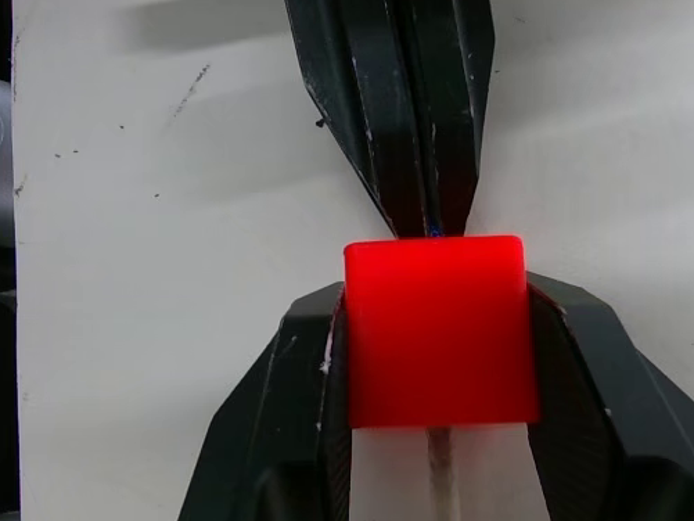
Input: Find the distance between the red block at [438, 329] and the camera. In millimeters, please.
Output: Approximately 82 millimeters.
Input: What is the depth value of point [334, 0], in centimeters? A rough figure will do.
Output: Approximately 9 centimeters.
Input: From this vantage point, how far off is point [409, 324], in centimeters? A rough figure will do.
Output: Approximately 8 centimeters.
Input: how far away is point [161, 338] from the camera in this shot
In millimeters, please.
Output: Approximately 112 millimeters.
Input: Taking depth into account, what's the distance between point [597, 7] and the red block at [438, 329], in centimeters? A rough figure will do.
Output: Approximately 9 centimeters.
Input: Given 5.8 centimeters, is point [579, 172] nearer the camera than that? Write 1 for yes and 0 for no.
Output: 0
